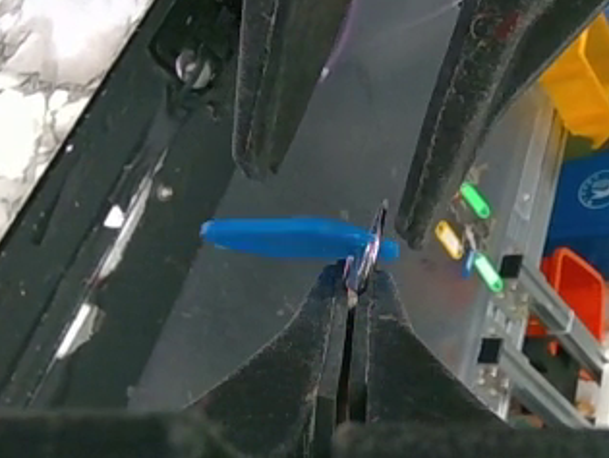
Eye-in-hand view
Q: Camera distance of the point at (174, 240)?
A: 563 mm
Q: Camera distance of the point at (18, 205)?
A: 484 mm
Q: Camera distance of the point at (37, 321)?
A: 487 mm
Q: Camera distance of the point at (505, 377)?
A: 842 mm
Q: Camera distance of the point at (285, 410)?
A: 81 mm
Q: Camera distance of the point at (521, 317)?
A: 898 mm
